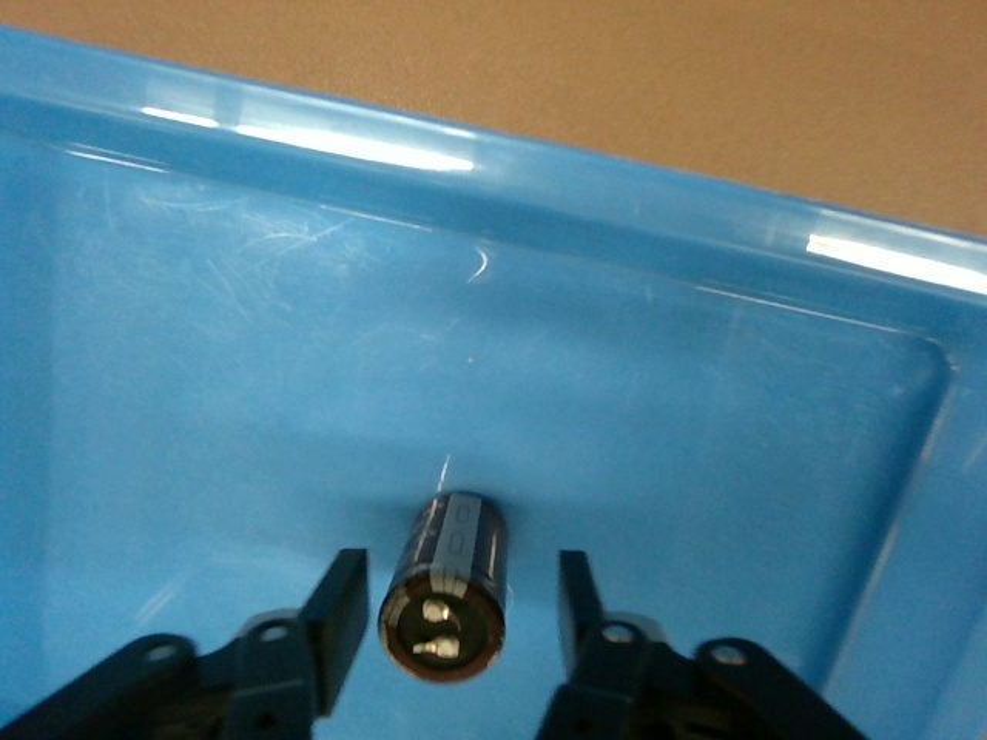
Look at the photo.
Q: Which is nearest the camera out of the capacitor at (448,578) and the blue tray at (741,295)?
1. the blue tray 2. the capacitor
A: 2.
